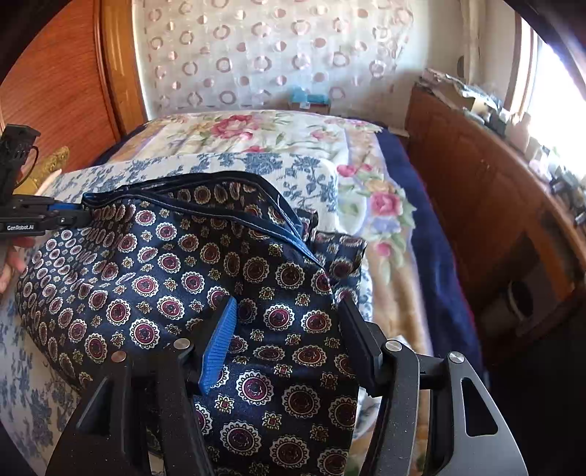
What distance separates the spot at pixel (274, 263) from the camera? Around 0.125 m
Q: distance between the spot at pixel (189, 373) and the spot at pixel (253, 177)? Around 0.126 m
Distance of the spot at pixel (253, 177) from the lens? Around 0.150 m
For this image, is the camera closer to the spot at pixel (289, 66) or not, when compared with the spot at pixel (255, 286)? No
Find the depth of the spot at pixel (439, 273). Around 0.454 m
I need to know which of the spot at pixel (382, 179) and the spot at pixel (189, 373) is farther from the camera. The spot at pixel (382, 179)
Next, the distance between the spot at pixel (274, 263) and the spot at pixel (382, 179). Around 0.719 m
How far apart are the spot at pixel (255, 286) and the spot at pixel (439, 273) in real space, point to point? Around 0.511 m
